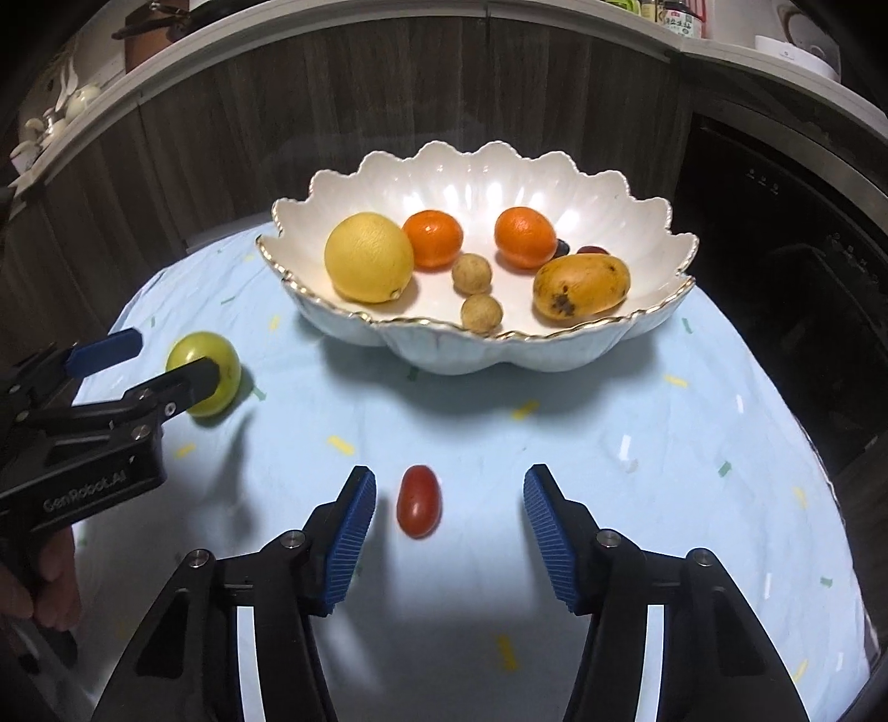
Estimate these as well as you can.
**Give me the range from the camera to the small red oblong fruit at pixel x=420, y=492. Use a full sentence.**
From where the picture was taken, the small red oblong fruit at pixel x=420, y=492 is about 132 millimetres away.

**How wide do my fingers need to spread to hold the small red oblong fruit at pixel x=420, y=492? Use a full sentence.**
Side to side, the width of the small red oblong fruit at pixel x=420, y=492 is about 18 millimetres.

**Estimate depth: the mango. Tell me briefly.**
The mango lies at roughly 173 millimetres from the camera.

